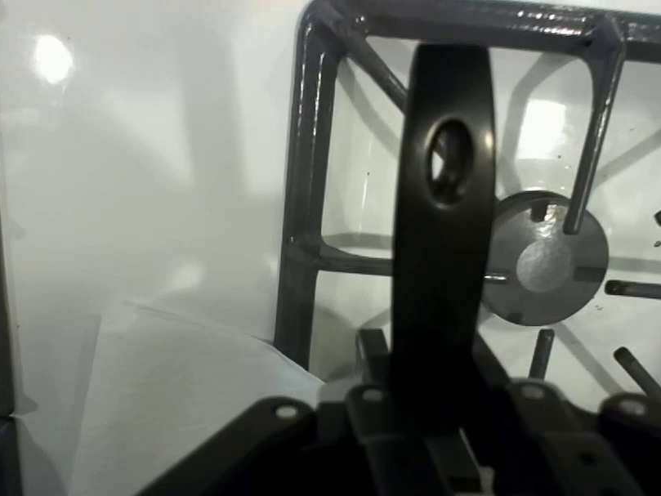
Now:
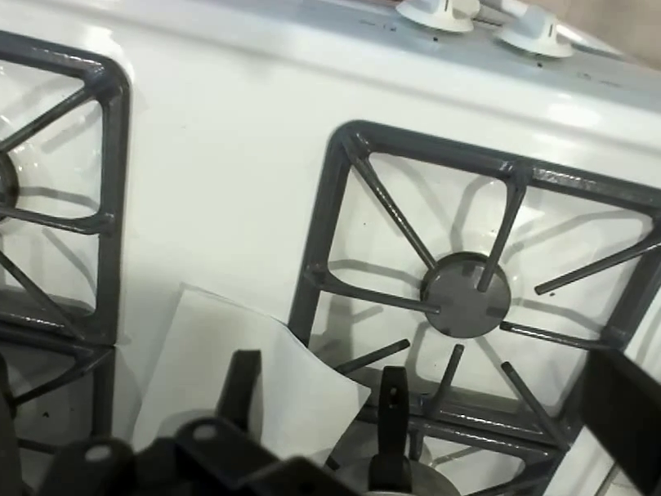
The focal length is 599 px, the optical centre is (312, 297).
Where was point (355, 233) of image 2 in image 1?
[356, 190]
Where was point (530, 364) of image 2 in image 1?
[645, 354]
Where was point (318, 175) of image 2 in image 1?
[288, 92]
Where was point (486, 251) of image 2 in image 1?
[557, 183]
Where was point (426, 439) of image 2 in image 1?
hidden
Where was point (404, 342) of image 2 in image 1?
hidden
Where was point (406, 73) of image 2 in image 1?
out of view
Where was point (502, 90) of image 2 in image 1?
out of view
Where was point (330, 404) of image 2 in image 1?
hidden
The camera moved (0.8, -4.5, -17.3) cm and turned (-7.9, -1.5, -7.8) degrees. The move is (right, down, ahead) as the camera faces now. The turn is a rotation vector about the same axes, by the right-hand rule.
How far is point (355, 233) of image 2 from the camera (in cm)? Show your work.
Match in image 1: (356, 190)
Lens distortion: small
With the camera's turn undone = (356, 190) rotated by (7.9, 1.5, 7.8) degrees = (394, 110)
Disparity in y = 110 - 233 = -123 px
Pixels from centre = 110 - 297 = -187 px
Depth = (focal length * move down - pixels from centre * move ahead) / disparity = (599 * (-4.5) - (-187) * (-17.3)) / (-123) = (-2695.5 - 3235.1) / (-123) = -5930.6 / (-123) = 48.2 cm
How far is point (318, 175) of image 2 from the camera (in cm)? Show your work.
Match in image 1: (288, 92)
Lens distortion: small
With the camera's turn undone = (288, 92) rotated by (7.9, 1.5, 7.8) degrees = (338, -6)
Disparity in y = -6 - 175 = -181 px
Pixels from centre = -6 - 297 = -303 px
Depth = (focal length * move down - pixels from centre * move ahead) / disparity = (599 * (-4.5) - (-303) * (-17.3)) / (-181) = (-2695.5 - 5241.9) / (-181) = -7937.4 / (-181) = 43.9 cm
